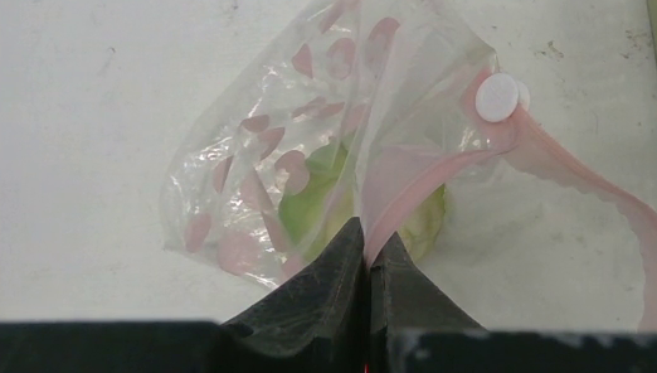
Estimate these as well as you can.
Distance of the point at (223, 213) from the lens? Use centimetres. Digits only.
37.7
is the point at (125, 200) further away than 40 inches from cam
no
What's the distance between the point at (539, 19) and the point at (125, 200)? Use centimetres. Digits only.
33.0
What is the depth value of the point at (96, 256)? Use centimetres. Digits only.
40.4
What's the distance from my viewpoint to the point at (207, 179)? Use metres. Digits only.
0.386
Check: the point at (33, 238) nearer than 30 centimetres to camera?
no
